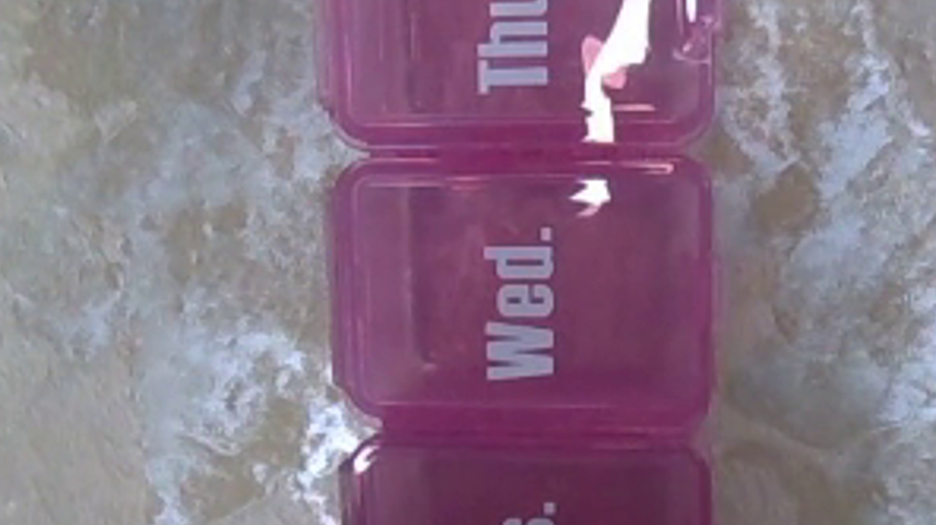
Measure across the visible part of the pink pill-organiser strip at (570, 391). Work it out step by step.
Actual size ≈ 3.7 cm
Endpoints: (349, 393), (709, 390)
Apparent size = sqrt((709 - 349)^2 + (393 - 390)^2) = 360 px
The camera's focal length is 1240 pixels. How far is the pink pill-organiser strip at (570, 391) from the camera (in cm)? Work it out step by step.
Distance from the camera = focal length * actual size / apparent size = 1240 * 3.7 / 360 = 12.7 cm
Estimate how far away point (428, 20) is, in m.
0.120
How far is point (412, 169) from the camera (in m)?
0.123
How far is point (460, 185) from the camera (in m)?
0.122
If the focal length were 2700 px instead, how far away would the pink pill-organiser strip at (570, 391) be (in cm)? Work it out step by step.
Distance from the camera = focal length * actual size / apparent size = 2700 * 3.7 / 360 = 27.8 cm
